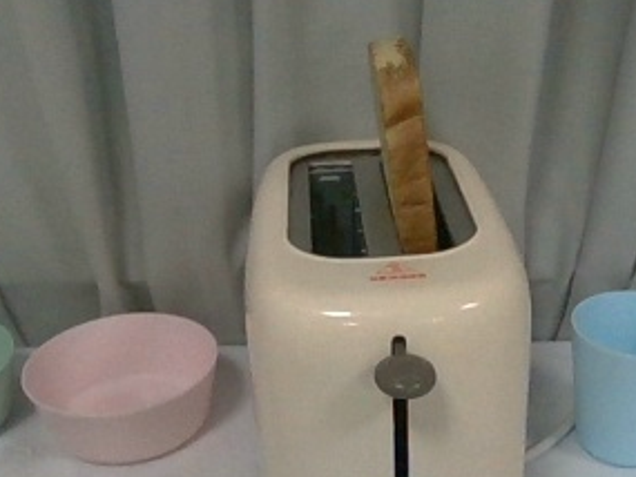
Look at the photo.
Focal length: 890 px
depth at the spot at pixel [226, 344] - 626 mm
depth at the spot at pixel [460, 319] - 363 mm
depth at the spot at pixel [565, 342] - 623 mm
